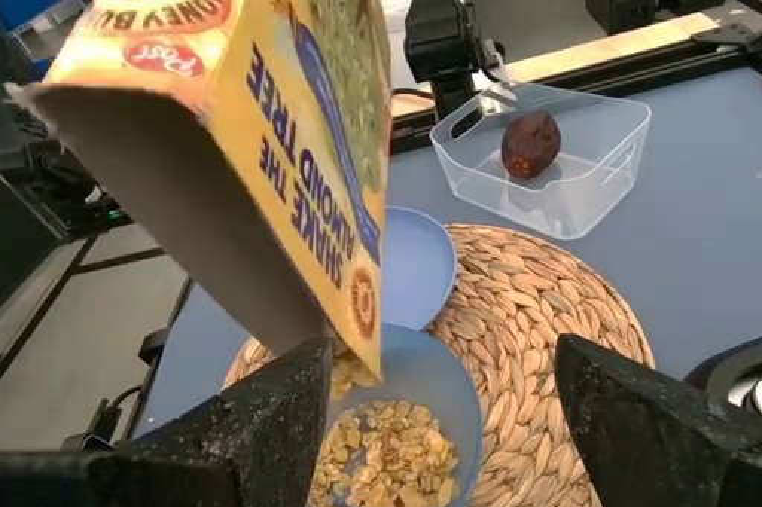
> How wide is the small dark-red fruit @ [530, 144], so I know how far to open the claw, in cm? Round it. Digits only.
7
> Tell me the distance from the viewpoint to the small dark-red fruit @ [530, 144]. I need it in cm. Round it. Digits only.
51
